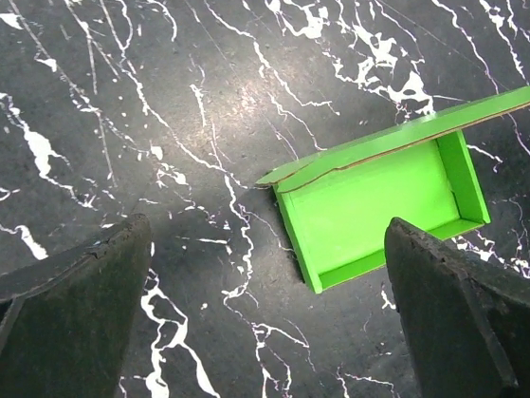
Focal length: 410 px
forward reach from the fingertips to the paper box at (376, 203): 8.2 cm.
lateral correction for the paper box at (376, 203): Right.
